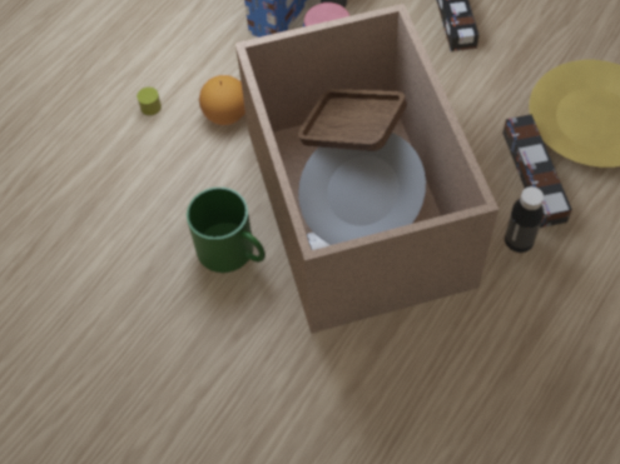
Looking through the camera, the spot at (x=363, y=200) is about 140 cm away.
The bottle at (x=525, y=220) has a depth from the camera of 137 cm.
The cylinder at (x=149, y=100) appears at a camera distance of 158 cm.
The tray at (x=353, y=119) sits 143 cm from the camera.
The distance separating the tray at (x=353, y=119) and the bottle at (x=525, y=220) is roughly 29 cm.
Measured from the camera, the spot at (x=227, y=101) is 153 cm away.
The estimated distance from the spot at (x=227, y=101) to the spot at (x=590, y=111) is 60 cm.
Going straight from the spot at (x=363, y=200) to the cylinder at (x=149, y=100) covers 43 cm.
